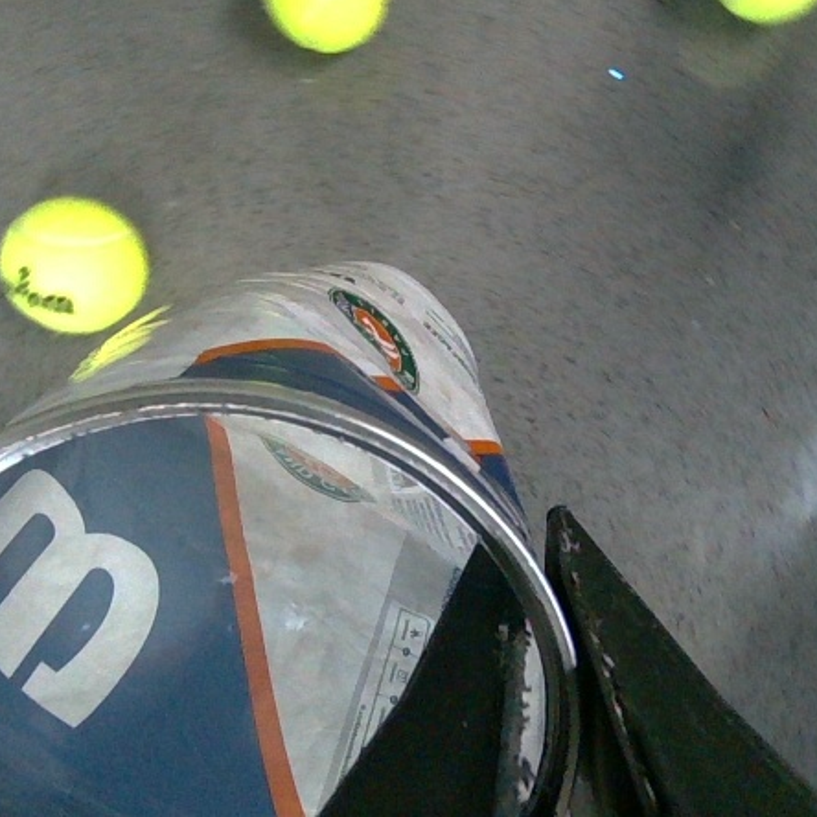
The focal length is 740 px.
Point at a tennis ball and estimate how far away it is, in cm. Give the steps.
Location: (74, 265)
Edge pixels: (24, 314), (122, 217)
Apparent size = sqrt((122 - 24)**2 + (314 - 217)**2) = 138 px
Actual size ~ 6.7 cm
Depth = focal length * actual size / apparent size = 740 * 6.7 / 138 = 35.9 cm
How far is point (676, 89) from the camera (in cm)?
43.3
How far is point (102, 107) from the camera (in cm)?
42.6
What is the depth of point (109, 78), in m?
0.430
